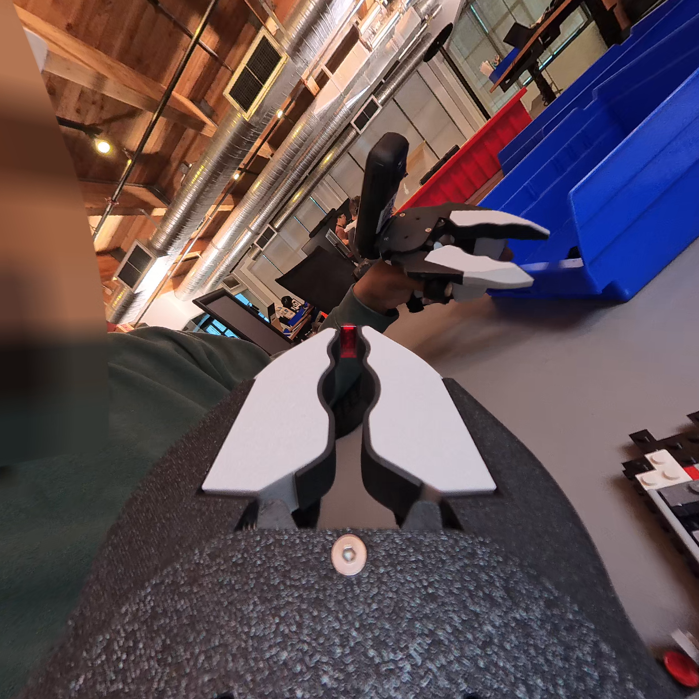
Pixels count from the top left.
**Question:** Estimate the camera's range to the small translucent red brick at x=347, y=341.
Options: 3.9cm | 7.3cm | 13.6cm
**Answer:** 13.6cm

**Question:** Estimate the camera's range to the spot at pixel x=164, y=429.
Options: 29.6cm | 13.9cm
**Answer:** 29.6cm

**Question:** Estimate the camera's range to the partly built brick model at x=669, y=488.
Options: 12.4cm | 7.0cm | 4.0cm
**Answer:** 12.4cm

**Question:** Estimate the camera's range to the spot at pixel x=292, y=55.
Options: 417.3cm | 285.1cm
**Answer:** 285.1cm

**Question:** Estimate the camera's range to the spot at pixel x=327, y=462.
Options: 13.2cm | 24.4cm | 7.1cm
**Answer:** 7.1cm

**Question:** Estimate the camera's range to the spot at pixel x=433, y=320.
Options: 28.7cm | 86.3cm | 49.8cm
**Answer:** 49.8cm

